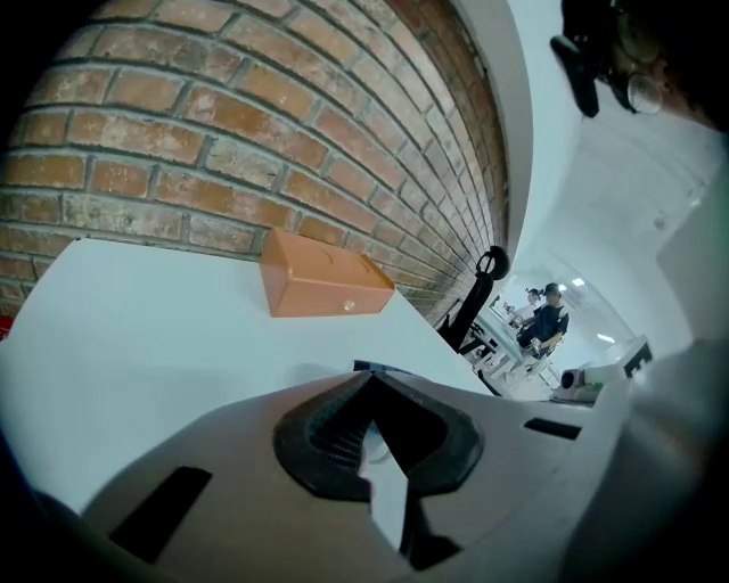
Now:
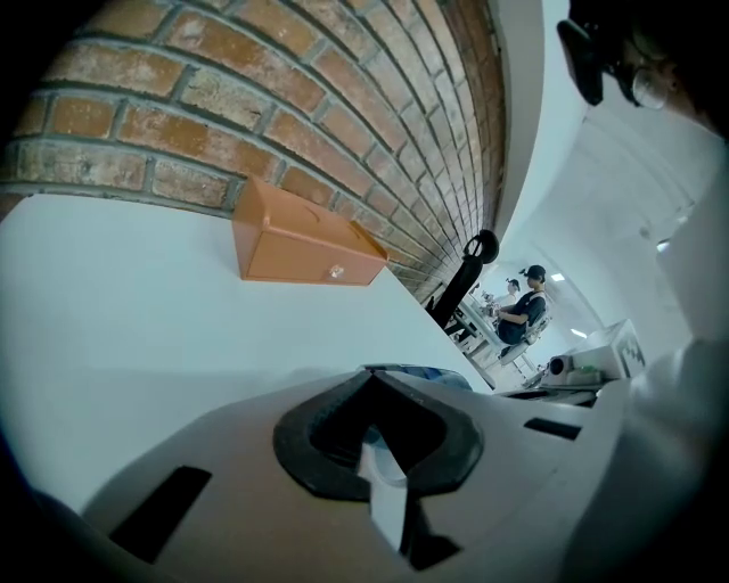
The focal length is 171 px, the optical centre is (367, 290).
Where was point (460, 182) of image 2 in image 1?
[464, 204]
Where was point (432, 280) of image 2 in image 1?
[448, 298]
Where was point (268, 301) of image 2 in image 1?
[293, 334]
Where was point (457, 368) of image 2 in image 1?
[466, 387]
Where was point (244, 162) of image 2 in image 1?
[266, 216]
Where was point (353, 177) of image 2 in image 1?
[360, 217]
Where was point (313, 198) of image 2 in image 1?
[327, 240]
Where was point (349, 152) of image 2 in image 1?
[354, 197]
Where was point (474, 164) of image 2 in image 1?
[476, 185]
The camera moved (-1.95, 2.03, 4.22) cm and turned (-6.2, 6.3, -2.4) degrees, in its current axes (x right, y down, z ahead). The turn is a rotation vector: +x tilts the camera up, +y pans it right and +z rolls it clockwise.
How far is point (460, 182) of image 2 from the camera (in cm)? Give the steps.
Match in image 1: (464, 204)
Lens distortion: too large to triangulate
Depth ≈ 52.4 cm
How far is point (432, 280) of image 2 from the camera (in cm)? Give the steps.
Match in image 1: (448, 298)
Lens distortion: small
Corrected for the turn = (448, 298) rotated by (6.2, -6.3, 2.4) degrees = (426, 282)
Disparity in x = 426 − 432 = -6 px, too small to triangulate
Depth ≈ 131.3 cm
